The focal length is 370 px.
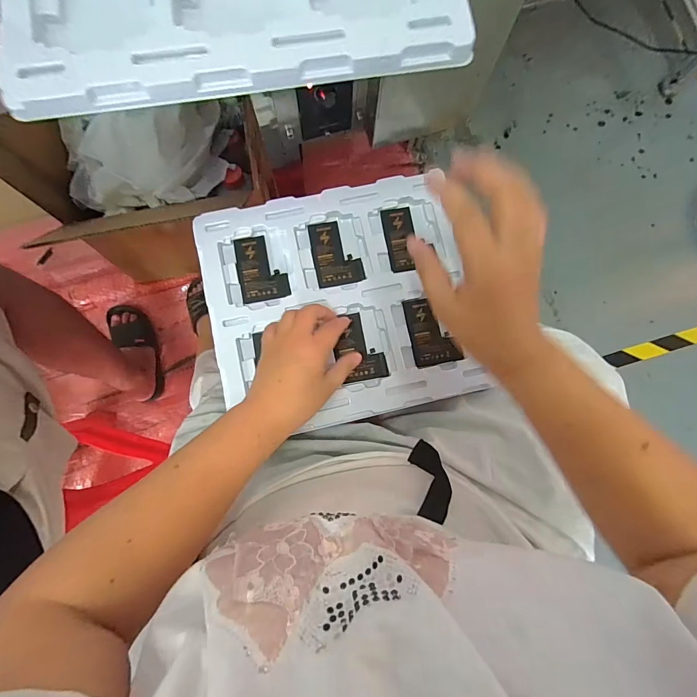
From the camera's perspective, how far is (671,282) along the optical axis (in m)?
1.062

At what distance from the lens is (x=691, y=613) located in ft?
0.646

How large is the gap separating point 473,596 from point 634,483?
0.140 metres

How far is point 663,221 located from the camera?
1.062m

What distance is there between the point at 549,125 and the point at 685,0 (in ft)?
1.460

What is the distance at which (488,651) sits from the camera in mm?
162

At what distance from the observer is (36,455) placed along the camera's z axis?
445mm

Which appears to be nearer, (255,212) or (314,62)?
(314,62)

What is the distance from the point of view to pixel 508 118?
1.115m

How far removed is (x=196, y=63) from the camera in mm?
245

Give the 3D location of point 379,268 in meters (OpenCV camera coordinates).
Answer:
(0.037, -0.097, 0.449)

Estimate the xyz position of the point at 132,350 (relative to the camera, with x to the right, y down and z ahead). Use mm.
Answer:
(-520, 6, 892)

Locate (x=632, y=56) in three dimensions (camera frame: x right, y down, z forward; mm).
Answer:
(855, -878, 1114)

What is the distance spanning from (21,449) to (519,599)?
1.732 feet

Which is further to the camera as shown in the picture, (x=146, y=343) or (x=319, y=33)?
(x=146, y=343)

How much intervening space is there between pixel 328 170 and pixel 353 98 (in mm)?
679

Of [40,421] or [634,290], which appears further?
[634,290]

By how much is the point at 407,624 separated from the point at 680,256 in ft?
4.378

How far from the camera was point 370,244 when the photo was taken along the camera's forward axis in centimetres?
45.4

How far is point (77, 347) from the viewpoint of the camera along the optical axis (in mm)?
713

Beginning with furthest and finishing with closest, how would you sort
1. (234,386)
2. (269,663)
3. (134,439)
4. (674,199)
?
(674,199) → (134,439) → (234,386) → (269,663)

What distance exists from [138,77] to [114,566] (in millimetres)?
310

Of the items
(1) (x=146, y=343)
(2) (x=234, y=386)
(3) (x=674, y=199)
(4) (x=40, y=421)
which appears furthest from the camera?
(3) (x=674, y=199)
